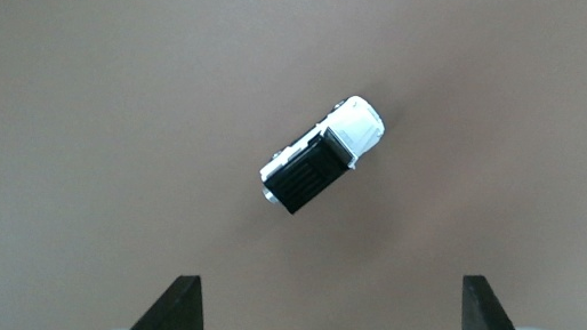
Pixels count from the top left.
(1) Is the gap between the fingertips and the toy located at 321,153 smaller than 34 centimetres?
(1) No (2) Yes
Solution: (2) Yes
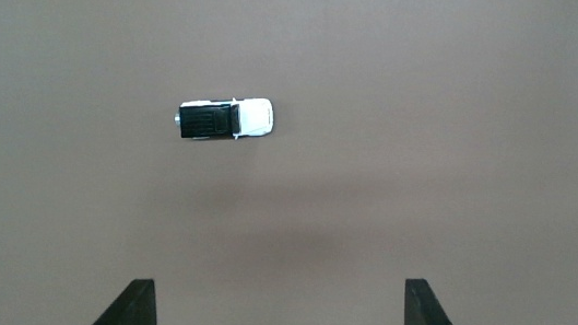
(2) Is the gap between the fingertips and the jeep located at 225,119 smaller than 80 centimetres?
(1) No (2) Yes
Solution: (2) Yes
